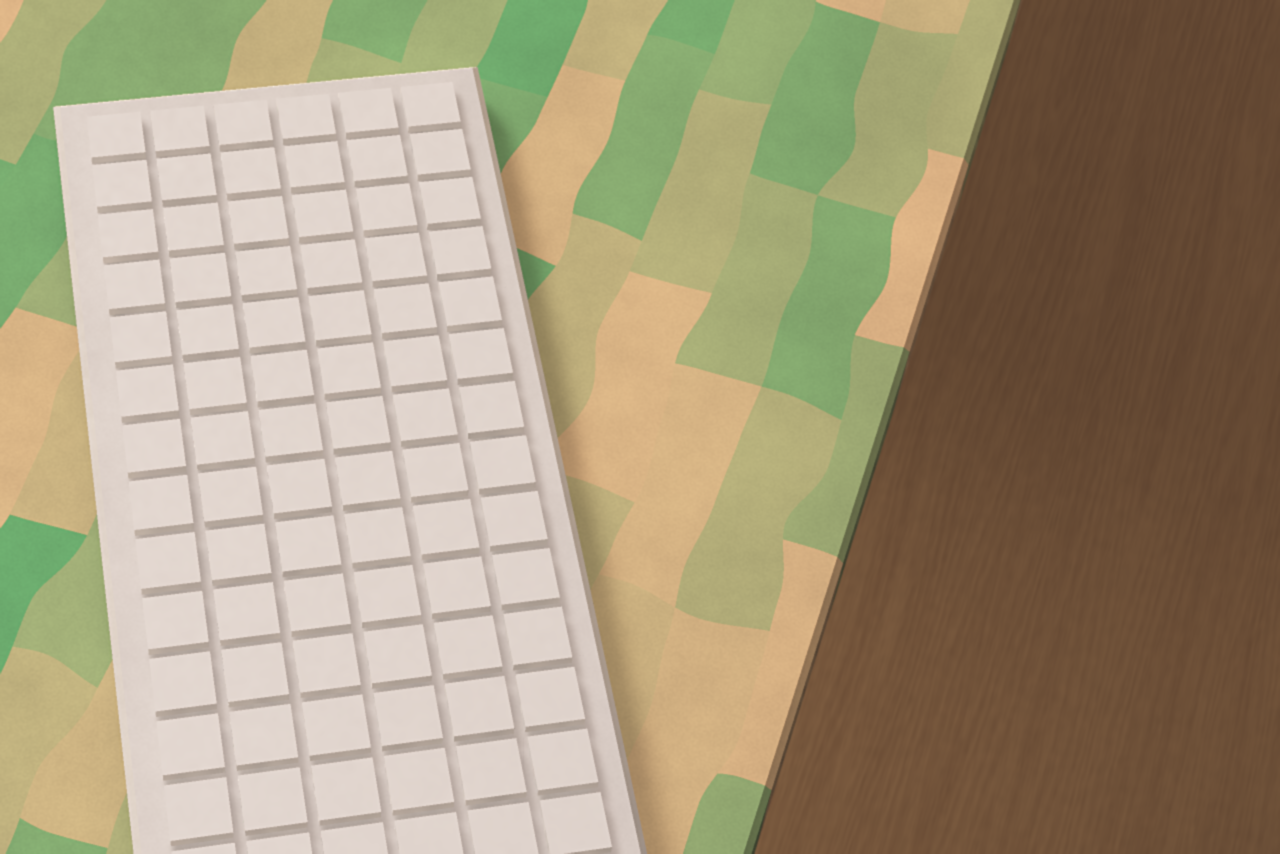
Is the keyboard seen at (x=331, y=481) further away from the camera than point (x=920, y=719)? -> no
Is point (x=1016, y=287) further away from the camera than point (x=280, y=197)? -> yes
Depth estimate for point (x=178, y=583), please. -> 787 millimeters or so.
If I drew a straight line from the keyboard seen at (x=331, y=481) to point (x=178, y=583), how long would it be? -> Approximately 54 millimeters.
